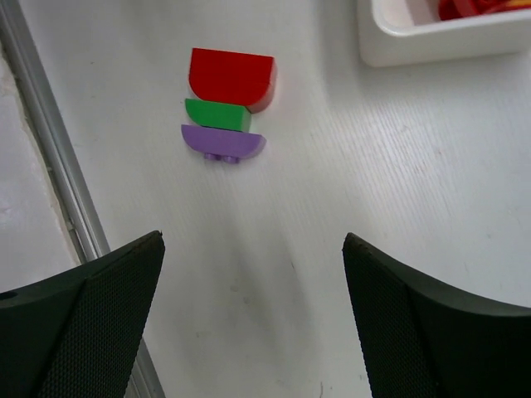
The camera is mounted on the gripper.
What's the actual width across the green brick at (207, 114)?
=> 0.7 inches
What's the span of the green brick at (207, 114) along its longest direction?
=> 1.9 inches
